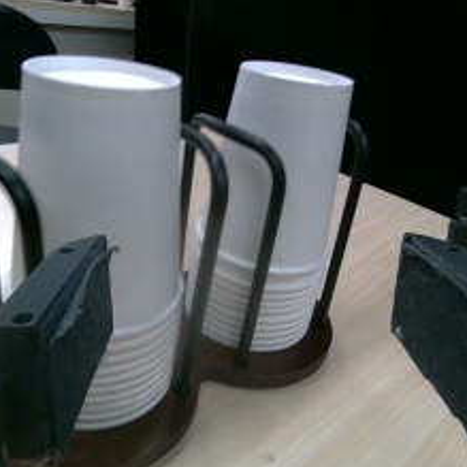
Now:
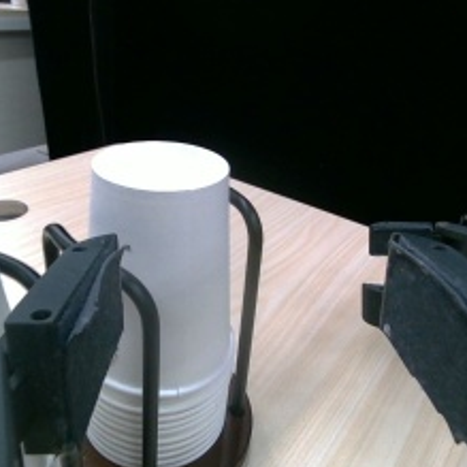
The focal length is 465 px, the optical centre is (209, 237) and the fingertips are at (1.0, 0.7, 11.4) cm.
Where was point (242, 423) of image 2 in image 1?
[322, 334]
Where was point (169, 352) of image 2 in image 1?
[282, 231]
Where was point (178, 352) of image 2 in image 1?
[291, 230]
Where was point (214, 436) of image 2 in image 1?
[300, 333]
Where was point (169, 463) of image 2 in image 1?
[262, 345]
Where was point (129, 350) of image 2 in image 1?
[249, 225]
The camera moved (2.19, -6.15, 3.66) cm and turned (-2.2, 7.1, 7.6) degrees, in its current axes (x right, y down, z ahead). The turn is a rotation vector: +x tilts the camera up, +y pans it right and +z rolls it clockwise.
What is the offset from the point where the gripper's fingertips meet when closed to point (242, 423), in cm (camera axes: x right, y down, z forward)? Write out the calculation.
In image 1: (322, 334)
Lens distortion: small
With the camera's turn undone = (322, 334) rotated by (2.2, -7.1, -7.6) degrees = (272, 302)
Shift in y = 302 - 423 = -121 px
Pixels from centre = 302 - 237 = 65 px
Depth = (focal length × move down - pixels from centre × move ahead) / shift = (465 × (-6.15) - 65 × 3.66) / (-121) = (-2859.75 - 237.9) / (-121) = -3097.65 / (-121) = 25.6 cm
Right of the camera = (x - centre x) × depth / focal length = (242 - 209) × 25.6 / 465 = 1.8 cm
Down from the camera = (y - centre y) × depth / focal length = (423 - 237) × 25.6 / 465 = 10.2 cm
From the fingertips = (right, down, depth) - fingertips = (1.8, 10.2, 25.6) - (1.0, 0.7, 11.4) = (0.8, 9.5, 14.2) cm
Would the fingertips close on that exact spot? no
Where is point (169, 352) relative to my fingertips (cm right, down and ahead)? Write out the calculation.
In image 1: (282, 231)
Lens distortion: small
With the camera's turn undone = (282, 231) rotated by (2.2, -7.1, -7.6) degrees = (221, 208)
Shift in y = 208 - 352 = -144 px
Pixels from centre = 208 - 237 = -29 px
Depth = (focal length × move down - pixels from centre × move ahead) / shift = (465 × (-6.15) - (-29) × 3.66) / (-144) = (-2859.75 - (-106.14)) / (-144) = -2753.61 / (-144) = 19.1 cm
Right of the camera = (x - centre x) × depth / focal length = (169 - 209) × 19.1 / 465 = -1.6 cm
Down from the camera = (y - centre y) × depth / focal length = (352 - 237) × 19.1 / 465 = 4.7 cm
From the fingertips = (right, down, depth) - fingertips = (-1.6, 4.7, 19.1) - (1.0, 0.7, 11.4) = (-2.6, 4.0, 7.7) cm
Would the fingertips close on that exact spot? no
